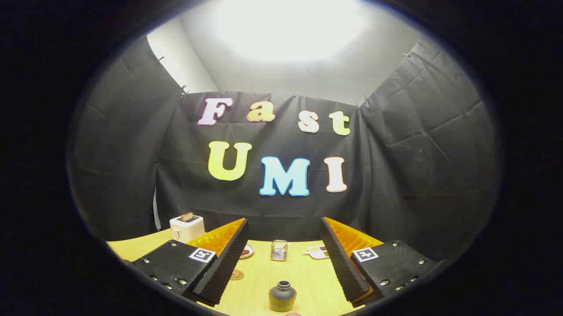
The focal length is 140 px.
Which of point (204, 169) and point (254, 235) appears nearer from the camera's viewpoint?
point (254, 235)

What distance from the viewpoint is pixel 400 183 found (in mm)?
626

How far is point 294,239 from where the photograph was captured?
2.652 feet

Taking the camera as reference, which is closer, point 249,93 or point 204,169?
point 204,169

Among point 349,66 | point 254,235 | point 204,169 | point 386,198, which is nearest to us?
point 386,198

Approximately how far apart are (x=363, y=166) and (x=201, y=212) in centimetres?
122.9

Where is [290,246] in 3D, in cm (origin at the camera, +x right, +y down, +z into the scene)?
(2.9, 54.0, 68.7)

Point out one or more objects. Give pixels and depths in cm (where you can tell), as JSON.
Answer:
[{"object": "toaster", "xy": [187, 227], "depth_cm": 49.9}, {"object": "wooden table", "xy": [259, 281]}]

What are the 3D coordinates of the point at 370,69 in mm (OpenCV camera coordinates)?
(1340, -1696, 1455)

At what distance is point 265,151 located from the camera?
98.1cm

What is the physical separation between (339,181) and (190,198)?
1076 millimetres

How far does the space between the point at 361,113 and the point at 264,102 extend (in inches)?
34.92

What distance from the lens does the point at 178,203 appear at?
0.851 metres

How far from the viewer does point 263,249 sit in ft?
2.048

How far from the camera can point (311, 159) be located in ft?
3.182

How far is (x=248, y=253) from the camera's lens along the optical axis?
1.747ft

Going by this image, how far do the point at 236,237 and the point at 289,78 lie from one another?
8.390 ft

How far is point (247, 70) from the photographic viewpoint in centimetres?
192.2
